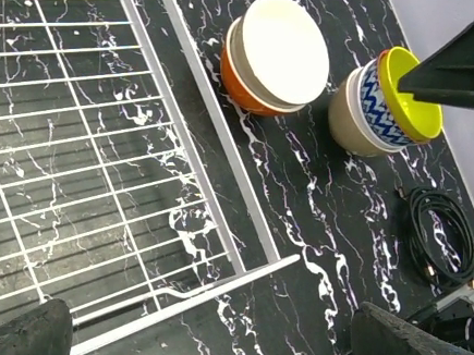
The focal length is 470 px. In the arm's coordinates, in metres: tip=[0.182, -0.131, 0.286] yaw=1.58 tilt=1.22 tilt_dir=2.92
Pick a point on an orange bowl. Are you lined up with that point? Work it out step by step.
Orange bowl: at (239, 86)
Going straight down, the gripper lands at: (31, 351)
Gap right in the picture: about 0.167 m
Gap up in the picture: about 0.271 m
Picture right, in the arm's axes = (cos(yaw), sin(yaw)) = (cos(1.58), sin(1.58)) = (-0.009, 1.000)
Picture up, in the arm's axes = (-sin(yaw), cos(yaw)) = (-1.000, -0.009)
Move = gap right * picture right + gap up * picture up = 0.167 * (-0.009, 1.000) + 0.271 * (-1.000, -0.009) = (-0.273, 0.165) m
Goal = tip + move = (0.182, -0.131) + (-0.273, 0.165) = (-0.091, 0.034) m
Length of the move = sqrt((-0.273)^2 + 0.165^2) = 0.319 m
Lined up (within 0.02 m)? 0.319 >= 0.02, so no
